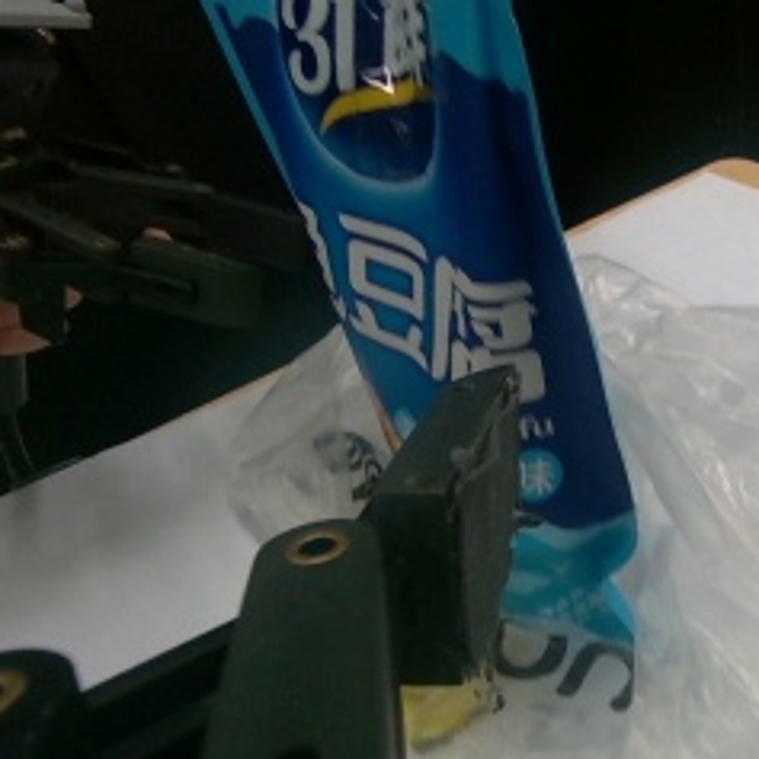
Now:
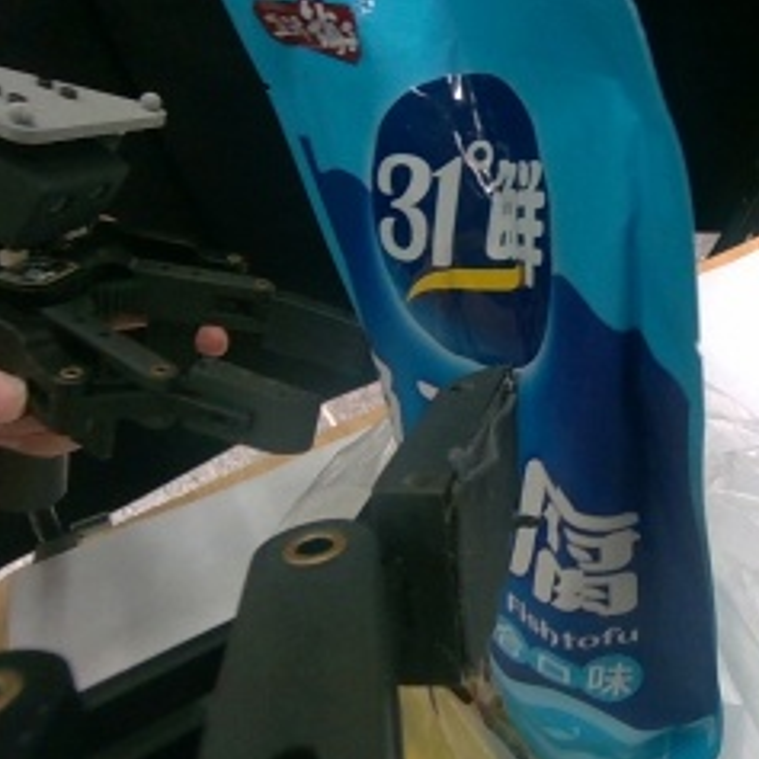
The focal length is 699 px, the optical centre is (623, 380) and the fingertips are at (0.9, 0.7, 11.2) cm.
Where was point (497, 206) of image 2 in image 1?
[389, 22]
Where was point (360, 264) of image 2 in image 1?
[277, 111]
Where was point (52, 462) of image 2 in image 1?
[10, 363]
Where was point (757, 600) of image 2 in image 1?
[684, 434]
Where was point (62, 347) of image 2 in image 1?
[6, 221]
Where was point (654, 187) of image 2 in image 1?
out of view
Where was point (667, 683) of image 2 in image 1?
[589, 484]
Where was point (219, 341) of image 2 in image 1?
[163, 239]
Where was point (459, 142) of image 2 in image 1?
out of view
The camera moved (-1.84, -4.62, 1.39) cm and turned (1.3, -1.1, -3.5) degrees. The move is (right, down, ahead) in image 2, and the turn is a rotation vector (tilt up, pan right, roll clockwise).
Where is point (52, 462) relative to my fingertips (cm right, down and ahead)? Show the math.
Same point in image 1: (10, 363)
Lens distortion: small
Without the rotation = (10, 363) rotated by (-1.3, 1.1, 3.5) degrees = (36, 343)
Parallax in y = 343 - 462 = -119 px
Pixels from centre = 343 - 380 = -37 px
Depth = (focal length * move down - pixels from centre * move ahead) / parallax = (699 * (-4.62) - (-37) * 1.39) / (-119) = (-3229.38 - (-51.43)) / (-119) = -3177.95 / (-119) = 26.7 cm
Right of the camera ≈ -22.1 cm
Down from the camera ≈ 3.2 cm
From the fingertips = (right, down, depth) - fingertips = (-22.1, 3.2, 26.7) - (0.9, 0.7, 11.2) = (-23.0, 2.5, 15.5) cm
Between the fingers? no
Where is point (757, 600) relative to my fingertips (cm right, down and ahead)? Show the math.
Same point in image 1: (684, 434)
Lens distortion: small
Without the rotation = (684, 434) rotated by (-1.3, 1.1, 3.5) degrees = (694, 454)
Parallax in y = 454 - 600 = -146 px
Pixels from centre = 454 - 380 = 74 px
Depth = (focal length * move down - pixels from centre * move ahead) / parallax = (699 * (-4.62) - 74 * 1.39) / (-146) = (-3229.38 - 102.86) / (-146) = -3332.24 / (-146) = 22.8 cm
Right of the camera = (x - centre x) * depth / focal length = (757 - 623) * 22.8 / 699 = 4.4 cm
Down from the camera = (y - centre y) * depth / focal length = (600 - 380) * 22.8 / 699 = 7.2 cm
From the fingertips = (right, down, depth) - fingertips = (4.4, 7.2, 22.8) - (0.9, 0.7, 11.2) = (3.5, 6.5, 11.6) cm
Between the fingers? no
